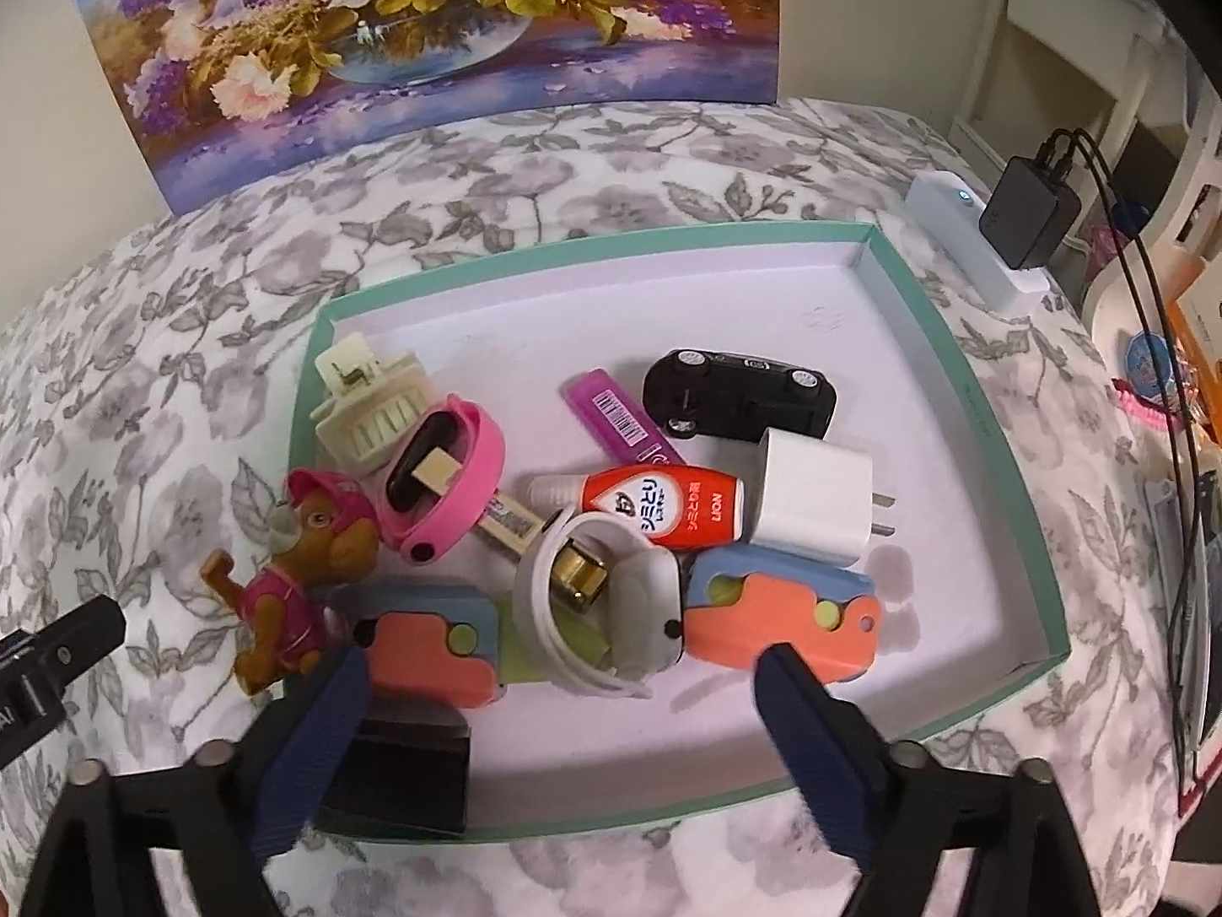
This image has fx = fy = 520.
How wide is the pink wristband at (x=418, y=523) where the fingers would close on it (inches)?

About 2.3 inches.

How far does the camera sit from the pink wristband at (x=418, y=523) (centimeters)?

Roughly 16.7 centimeters from the viewpoint.

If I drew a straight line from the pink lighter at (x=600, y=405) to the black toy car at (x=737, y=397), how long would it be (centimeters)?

That's roughly 5.4 centimeters.

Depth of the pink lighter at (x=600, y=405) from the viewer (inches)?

It's about 8.0 inches away.

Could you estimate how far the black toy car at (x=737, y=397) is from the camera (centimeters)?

18.4 centimeters or so.

